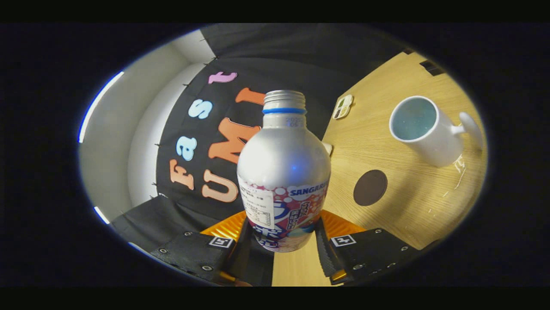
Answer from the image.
Question: For this image, determine the depth of the bottle at (283, 172). Measure in metres.
Answer: 0.074 m.

Question: What depth would a depth sensor at the camera report for the spot at pixel (221, 245), in metres?
Answer: 0.067 m.

Question: What distance is the spot at pixel (288, 134) from the camera at, in metres?
Answer: 0.081 m.

Question: depth of the spot at pixel (282, 118)
Measure in metres.
Answer: 0.083 m.

Question: Given the spot at pixel (249, 221) and the spot at pixel (231, 250), return the one closer to the camera.
Answer: The spot at pixel (231, 250).

Question: Along the viewing direction, how far away is the spot at pixel (243, 162), in metres?
Answer: 0.085 m.

Question: Give me the range from the camera to the spot at pixel (334, 247). Measure in metres.
Answer: 0.064 m.

